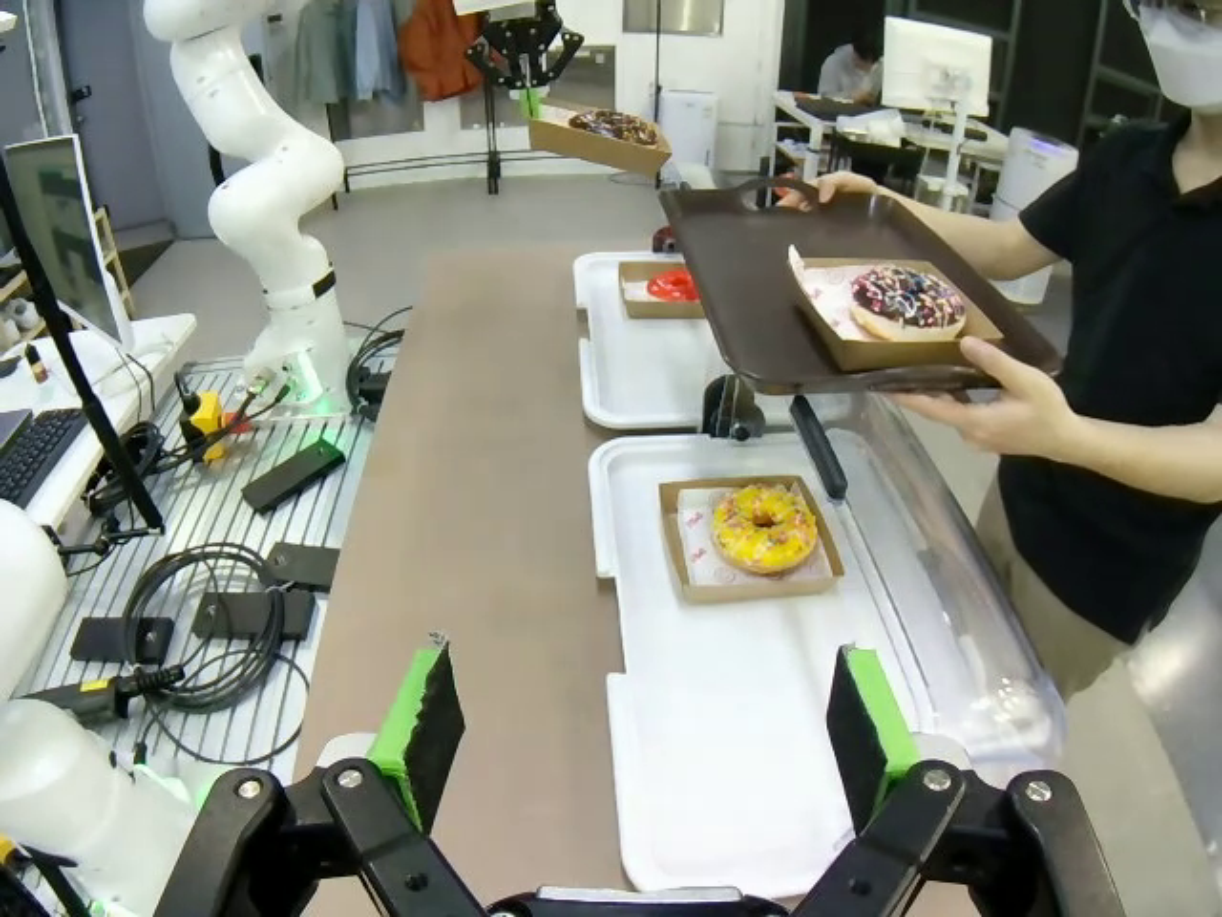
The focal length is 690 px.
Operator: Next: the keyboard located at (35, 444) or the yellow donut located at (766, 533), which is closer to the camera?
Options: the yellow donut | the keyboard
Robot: the yellow donut
